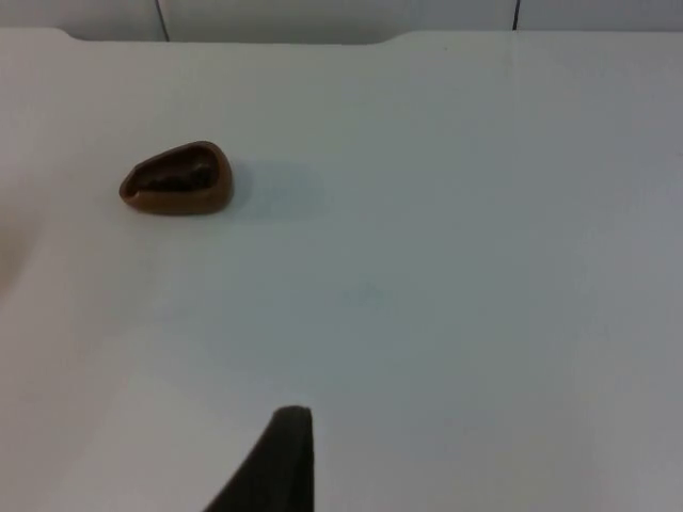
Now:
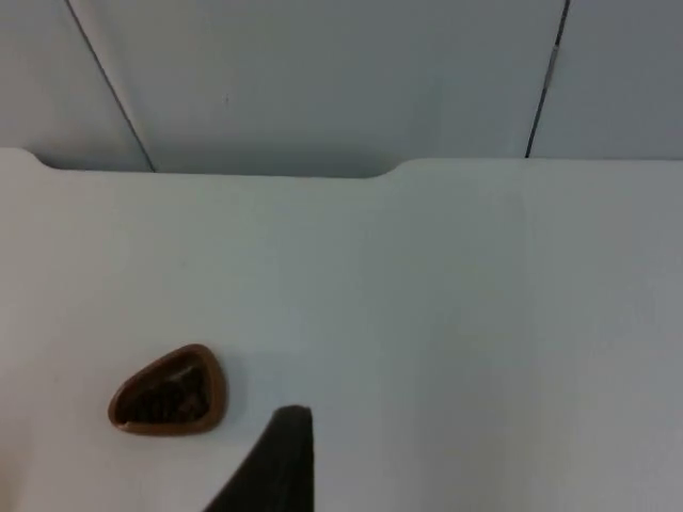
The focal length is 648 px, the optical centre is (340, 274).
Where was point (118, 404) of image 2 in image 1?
[130, 182]
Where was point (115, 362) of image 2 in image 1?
[127, 166]
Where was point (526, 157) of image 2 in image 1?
[514, 29]
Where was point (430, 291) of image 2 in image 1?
[427, 117]
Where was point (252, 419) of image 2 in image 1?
[255, 204]
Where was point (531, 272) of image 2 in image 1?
[521, 103]
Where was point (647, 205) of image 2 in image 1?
[626, 60]
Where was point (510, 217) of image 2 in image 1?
[501, 69]
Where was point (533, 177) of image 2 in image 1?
[521, 44]
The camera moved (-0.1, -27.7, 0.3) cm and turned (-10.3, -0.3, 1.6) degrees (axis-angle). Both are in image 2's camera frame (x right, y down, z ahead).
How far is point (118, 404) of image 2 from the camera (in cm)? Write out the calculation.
Match in image 1: (130, 182)
Lens distortion: small
With the camera's turn undone = (130, 182) rotated by (10.3, 0.3, -1.6) degrees = (121, 65)
Shift in y = 65 - 404 = -339 px
Pixels from centre = 65 - 274 = -209 px
Depth = (focal length * move down - pixels from centre * move ahead) / shift = (648 * (-27.7) - (-209) * 0.3) / (-339) = (-17949.6 - (-62.7)) / (-339) = -17886.9 / (-339) = 52.8 cm
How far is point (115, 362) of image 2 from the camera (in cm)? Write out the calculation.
Match in image 1: (127, 166)
Lens distortion: small
With the camera's turn undone = (127, 166) rotated by (10.3, 0.3, -1.6) degrees = (116, 48)
Shift in y = 48 - 362 = -314 px
Pixels from centre = 48 - 274 = -226 px
Depth = (focal length * move down - pixels from centre * move ahead) / shift = (648 * (-27.7) - (-226) * 0.3) / (-314) = (-17949.6 - (-67.8)) / (-314) = -17881.8 / (-314) = 56.9 cm
